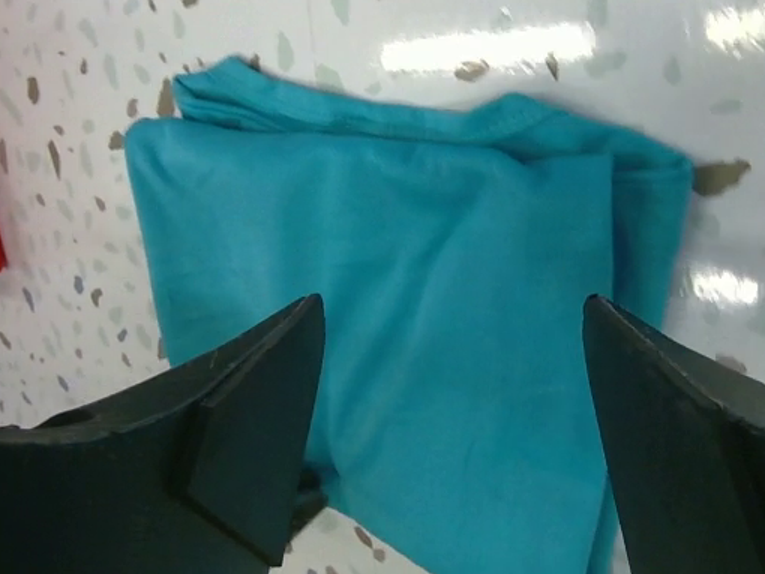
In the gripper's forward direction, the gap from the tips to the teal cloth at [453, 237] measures 0.059m.
